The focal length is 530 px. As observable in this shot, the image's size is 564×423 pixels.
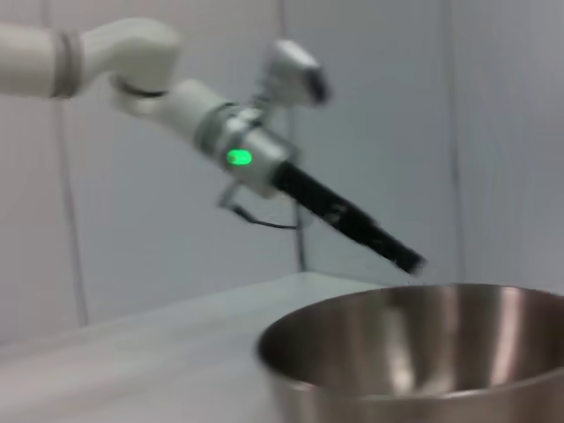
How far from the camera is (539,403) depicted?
27.7 cm

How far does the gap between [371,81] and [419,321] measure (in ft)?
1.58

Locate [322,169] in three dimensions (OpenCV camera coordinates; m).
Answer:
(0.063, -0.078, 0.966)

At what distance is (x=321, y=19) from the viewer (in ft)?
2.95

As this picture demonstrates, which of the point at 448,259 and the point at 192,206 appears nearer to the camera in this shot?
the point at 448,259

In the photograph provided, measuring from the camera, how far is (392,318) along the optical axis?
0.44 m

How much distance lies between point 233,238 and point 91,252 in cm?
24.8

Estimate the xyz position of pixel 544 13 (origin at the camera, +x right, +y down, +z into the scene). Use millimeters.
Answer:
(272, -212, 572)

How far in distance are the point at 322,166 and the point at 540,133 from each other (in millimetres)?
427

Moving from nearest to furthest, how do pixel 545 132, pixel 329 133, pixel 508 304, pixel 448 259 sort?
pixel 508 304 → pixel 545 132 → pixel 448 259 → pixel 329 133

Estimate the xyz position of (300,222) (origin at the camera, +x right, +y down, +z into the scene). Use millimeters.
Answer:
(26, 19, 1056)

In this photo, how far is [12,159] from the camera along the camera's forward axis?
78.9 centimetres

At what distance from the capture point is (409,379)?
424mm

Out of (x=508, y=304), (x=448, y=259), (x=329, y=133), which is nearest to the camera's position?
(x=508, y=304)

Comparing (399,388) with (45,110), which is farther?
(45,110)

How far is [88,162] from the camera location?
844 mm

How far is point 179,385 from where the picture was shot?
1.798 feet

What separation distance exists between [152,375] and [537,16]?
56.8 centimetres

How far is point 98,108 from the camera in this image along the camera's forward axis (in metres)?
0.85

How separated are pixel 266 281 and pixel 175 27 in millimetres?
481

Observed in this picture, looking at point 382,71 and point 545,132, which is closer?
point 545,132

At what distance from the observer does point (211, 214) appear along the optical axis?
95.8cm

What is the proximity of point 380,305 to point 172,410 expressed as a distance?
21.4 centimetres
